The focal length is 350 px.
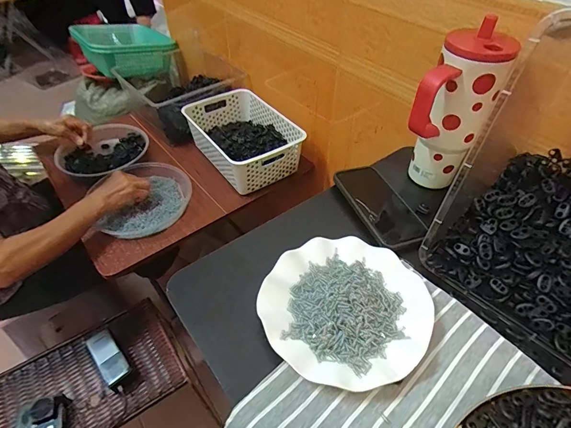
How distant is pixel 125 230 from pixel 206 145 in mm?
291

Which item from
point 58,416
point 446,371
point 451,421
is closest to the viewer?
point 451,421

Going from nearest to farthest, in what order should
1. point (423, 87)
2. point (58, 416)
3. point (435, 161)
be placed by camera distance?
1. point (423, 87)
2. point (435, 161)
3. point (58, 416)

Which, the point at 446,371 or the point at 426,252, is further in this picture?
the point at 426,252

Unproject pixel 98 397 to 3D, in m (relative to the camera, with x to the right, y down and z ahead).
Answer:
(-0.400, 0.392, 0.744)

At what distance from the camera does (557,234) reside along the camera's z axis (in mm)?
399

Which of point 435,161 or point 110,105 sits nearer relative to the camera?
point 435,161

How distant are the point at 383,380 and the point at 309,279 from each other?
13.8cm

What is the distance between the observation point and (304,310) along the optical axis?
0.394m

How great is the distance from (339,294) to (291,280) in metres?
0.062

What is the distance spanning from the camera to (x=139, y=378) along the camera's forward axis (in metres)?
0.765

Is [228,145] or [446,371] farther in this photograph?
[228,145]

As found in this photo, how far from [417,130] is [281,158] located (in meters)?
0.421

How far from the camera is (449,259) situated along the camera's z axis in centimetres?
43.3

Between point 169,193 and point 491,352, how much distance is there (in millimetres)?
724

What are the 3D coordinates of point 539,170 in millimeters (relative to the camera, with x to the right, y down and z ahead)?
(311, -54, 426)

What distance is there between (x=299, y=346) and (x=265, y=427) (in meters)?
0.079

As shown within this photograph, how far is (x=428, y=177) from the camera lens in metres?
0.547

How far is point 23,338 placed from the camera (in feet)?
3.151

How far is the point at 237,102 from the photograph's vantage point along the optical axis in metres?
1.030

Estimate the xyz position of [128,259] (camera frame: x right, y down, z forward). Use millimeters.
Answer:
(-335, 97, 740)

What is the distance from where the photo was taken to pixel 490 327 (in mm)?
385

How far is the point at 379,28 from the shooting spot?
600mm
